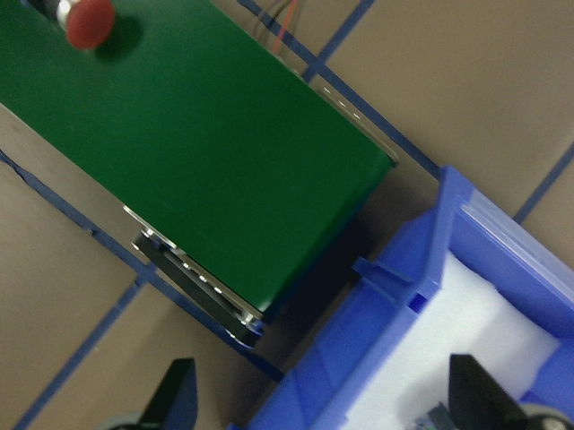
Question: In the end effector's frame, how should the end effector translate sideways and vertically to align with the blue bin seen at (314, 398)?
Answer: 0.2 in right, 3.1 in down

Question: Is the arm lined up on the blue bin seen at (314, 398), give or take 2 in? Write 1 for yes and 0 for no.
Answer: 0

